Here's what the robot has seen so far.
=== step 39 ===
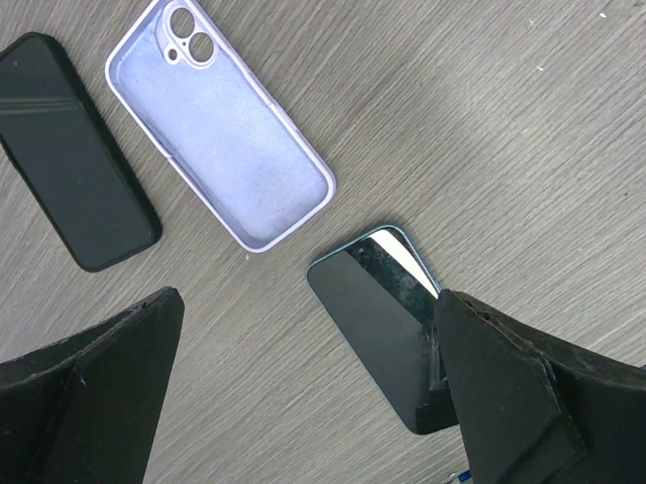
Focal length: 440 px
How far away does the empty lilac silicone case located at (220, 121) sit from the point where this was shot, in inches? About 10.5 inches
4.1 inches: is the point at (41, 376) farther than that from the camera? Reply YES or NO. NO
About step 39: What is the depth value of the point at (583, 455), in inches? About 2.7 inches
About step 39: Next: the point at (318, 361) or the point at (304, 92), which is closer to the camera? The point at (304, 92)
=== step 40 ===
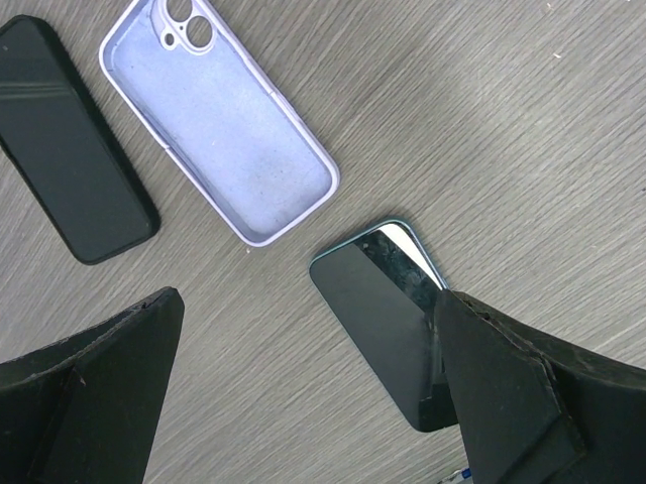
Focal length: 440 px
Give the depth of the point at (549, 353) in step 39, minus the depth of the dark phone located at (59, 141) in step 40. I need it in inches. -7.5 inches
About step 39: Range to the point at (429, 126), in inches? About 9.6 inches
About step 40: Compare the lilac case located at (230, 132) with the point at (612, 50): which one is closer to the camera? The point at (612, 50)
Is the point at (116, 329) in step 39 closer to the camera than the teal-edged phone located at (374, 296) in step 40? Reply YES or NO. YES
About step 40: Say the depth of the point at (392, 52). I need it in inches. About 9.0 inches
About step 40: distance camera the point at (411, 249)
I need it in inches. About 10.1 inches
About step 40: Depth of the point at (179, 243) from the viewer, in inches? About 11.7 inches
